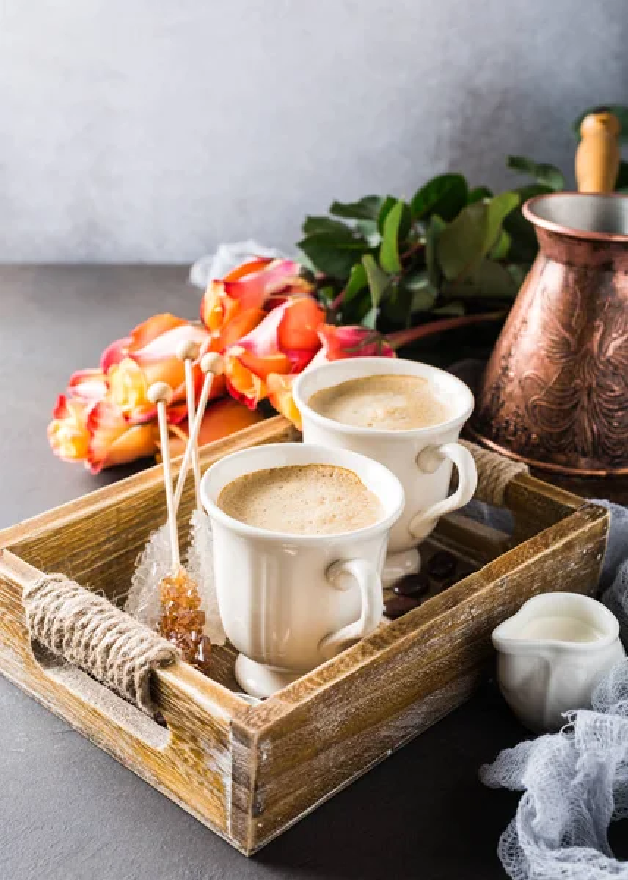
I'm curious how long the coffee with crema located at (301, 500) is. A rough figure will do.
~3 in
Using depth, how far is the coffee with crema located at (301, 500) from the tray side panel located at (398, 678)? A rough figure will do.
~4 in
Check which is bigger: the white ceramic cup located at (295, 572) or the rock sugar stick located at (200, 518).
the rock sugar stick
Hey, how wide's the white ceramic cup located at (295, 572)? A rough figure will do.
~3 in
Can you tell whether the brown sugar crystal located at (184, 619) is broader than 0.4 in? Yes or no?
yes
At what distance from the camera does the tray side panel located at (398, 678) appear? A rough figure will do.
~31 in
